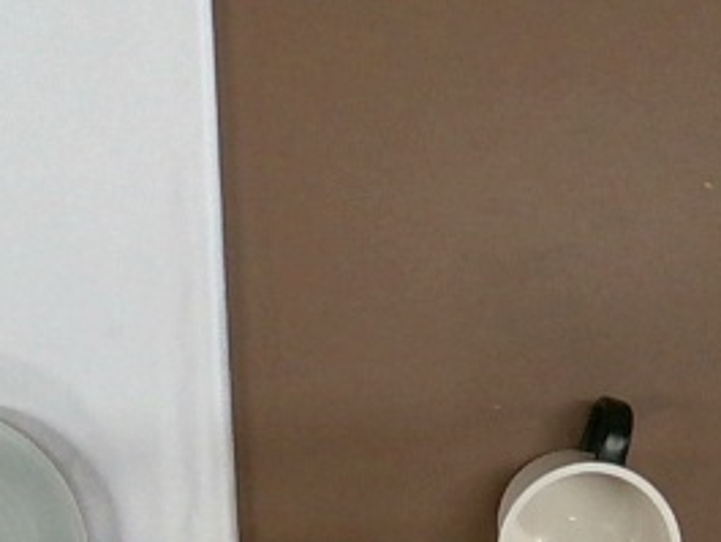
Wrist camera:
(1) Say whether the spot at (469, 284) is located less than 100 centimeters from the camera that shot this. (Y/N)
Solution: Y.
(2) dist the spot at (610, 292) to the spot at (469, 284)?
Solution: Around 8.3 centimeters, point to point.
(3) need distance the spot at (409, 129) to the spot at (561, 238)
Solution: Somewhere around 10.9 centimeters.
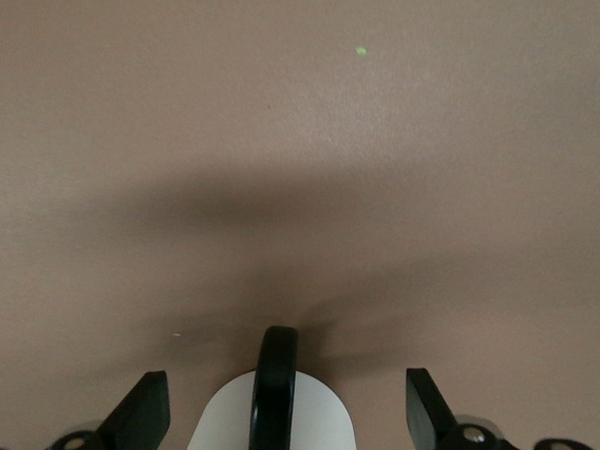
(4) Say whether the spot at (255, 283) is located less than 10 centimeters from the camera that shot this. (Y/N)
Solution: N.
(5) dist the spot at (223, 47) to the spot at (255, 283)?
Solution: Around 12.1 centimeters, point to point.
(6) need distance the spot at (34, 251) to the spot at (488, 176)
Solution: Somewhere around 24.3 centimeters.
